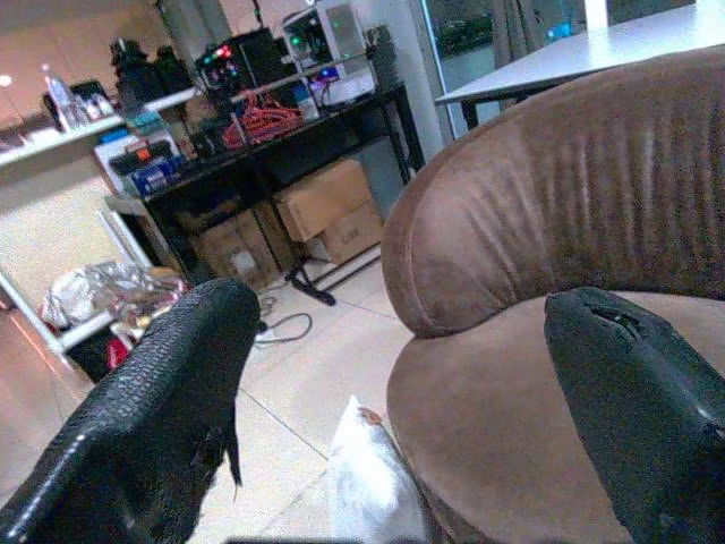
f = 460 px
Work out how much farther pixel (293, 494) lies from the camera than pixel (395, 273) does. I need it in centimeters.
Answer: 28.9 centimetres
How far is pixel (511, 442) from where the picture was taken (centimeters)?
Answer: 60.7 centimetres
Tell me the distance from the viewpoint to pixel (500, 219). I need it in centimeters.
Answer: 86.7 centimetres
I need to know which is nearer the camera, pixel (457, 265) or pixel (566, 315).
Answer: Pixel (566, 315)
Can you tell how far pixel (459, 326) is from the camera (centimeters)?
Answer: 87.9 centimetres
